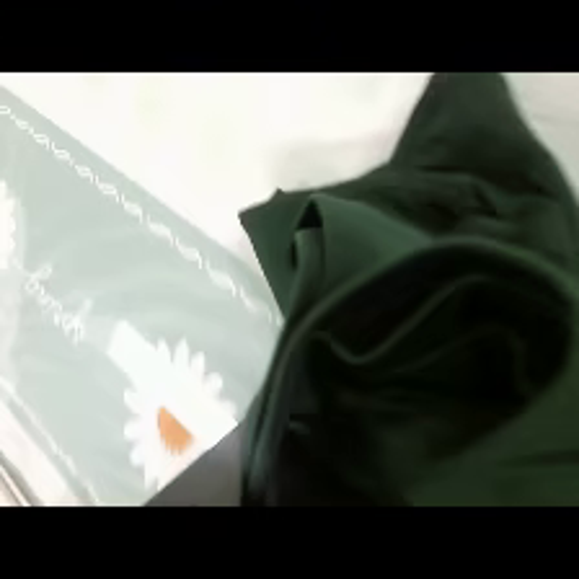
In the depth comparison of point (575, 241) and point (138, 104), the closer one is point (575, 241).
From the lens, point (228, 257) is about 0.403 m away.
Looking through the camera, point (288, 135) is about 0.370 m away.
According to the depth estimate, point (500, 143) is 0.294 m from the camera.
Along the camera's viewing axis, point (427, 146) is 0.315 m out.
